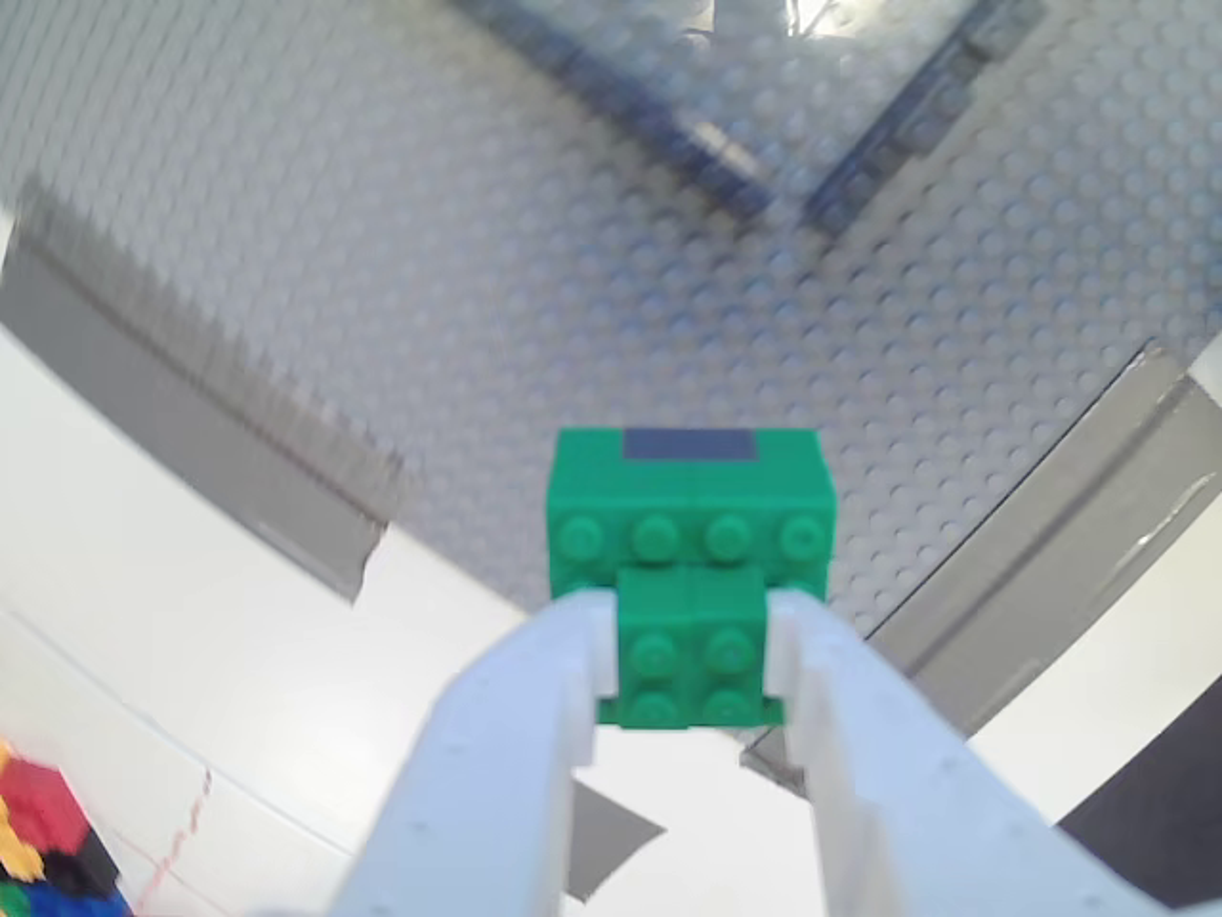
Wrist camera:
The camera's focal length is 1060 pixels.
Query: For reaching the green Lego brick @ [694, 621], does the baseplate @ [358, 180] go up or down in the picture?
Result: down
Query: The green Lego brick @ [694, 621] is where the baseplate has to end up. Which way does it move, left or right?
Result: right
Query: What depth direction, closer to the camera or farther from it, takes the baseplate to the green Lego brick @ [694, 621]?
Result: closer
